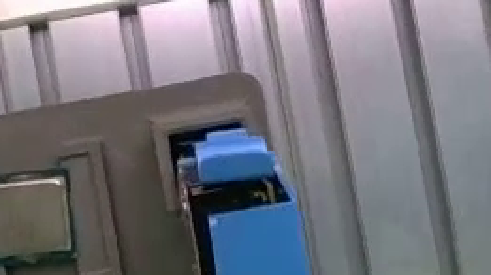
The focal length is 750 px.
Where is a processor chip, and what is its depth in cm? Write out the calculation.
Pixel: (29, 228)
Edges: (23, 177), (31, 263)
Apparent size = sqrt((31 - 23)^2 + (263 - 177)^2) = 86 px
Real size: about 3.5 cm
Depth = focal length * real size / apparent size = 750 * 3.5 / 86 = 30.5 cm
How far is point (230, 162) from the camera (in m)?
0.165
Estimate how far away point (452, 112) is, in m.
0.327
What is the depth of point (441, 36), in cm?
32.8
